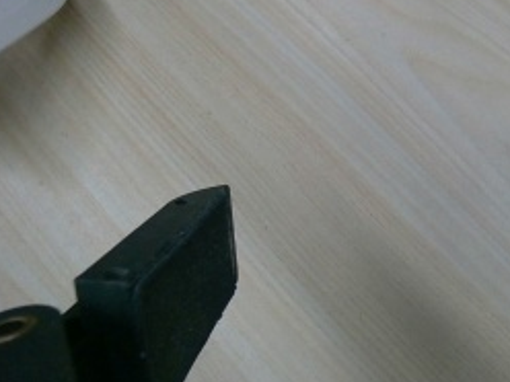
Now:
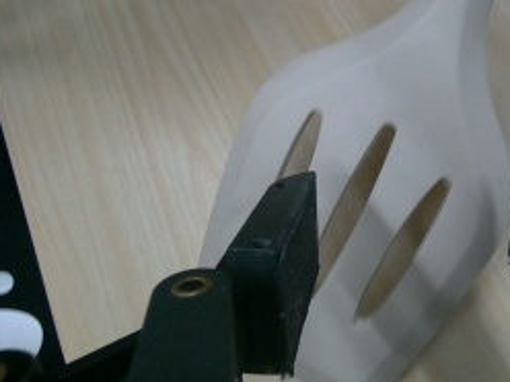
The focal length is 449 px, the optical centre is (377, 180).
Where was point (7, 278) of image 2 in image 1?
out of view
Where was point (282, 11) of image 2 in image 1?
out of view
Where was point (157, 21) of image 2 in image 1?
out of view
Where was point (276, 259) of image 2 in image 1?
on the gripper
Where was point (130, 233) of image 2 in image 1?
out of view
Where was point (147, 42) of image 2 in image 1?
out of view
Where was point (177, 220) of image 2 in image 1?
out of view
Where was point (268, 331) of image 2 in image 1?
on the gripper
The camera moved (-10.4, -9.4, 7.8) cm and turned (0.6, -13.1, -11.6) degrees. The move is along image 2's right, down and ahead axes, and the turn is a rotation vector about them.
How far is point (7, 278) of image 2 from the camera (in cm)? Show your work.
In image 1: out of view, so can't triangulate
Estimated depth: about 15.7 cm
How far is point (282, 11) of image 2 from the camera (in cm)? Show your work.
In image 1: out of view, so can't triangulate
Estimated depth: about 17.5 cm
